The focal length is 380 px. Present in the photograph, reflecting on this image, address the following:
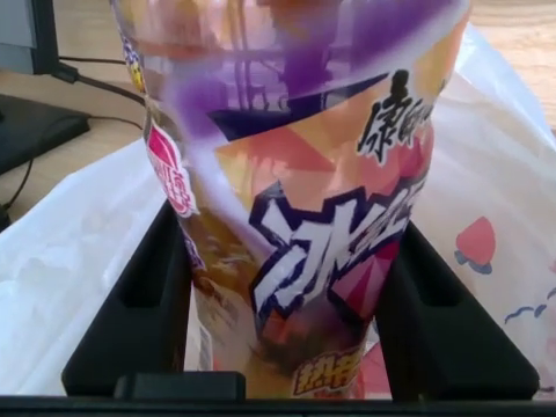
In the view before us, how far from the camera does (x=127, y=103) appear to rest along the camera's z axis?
42.5cm

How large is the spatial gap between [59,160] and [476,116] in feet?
1.065

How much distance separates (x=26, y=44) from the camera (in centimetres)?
19.8

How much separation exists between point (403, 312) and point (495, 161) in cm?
10.7

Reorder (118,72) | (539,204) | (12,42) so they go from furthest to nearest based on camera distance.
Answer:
(118,72), (12,42), (539,204)

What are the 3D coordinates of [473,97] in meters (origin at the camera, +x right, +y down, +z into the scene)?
(0.076, -0.043, 0.152)

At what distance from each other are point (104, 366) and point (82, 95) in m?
0.463

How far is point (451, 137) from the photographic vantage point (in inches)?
6.65

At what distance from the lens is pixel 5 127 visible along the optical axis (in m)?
0.356

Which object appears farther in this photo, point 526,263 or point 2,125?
point 2,125

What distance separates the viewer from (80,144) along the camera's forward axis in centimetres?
35.1

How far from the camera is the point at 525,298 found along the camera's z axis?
6.60 inches

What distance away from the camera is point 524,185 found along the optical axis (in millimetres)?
159

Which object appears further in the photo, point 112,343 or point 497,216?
point 497,216

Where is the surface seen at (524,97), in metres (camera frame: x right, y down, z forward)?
(0.089, -0.040, 0.142)

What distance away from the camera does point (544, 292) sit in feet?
0.534

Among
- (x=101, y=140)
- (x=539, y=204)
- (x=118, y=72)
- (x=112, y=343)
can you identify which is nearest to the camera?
(x=112, y=343)

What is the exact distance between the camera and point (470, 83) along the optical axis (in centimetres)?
14.9

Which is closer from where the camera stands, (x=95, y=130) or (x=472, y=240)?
(x=472, y=240)

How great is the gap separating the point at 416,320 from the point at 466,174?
11.6 cm

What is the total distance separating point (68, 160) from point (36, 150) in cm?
3.3

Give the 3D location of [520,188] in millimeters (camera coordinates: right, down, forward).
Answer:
(99, -8, 160)

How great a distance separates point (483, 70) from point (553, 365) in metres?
0.115
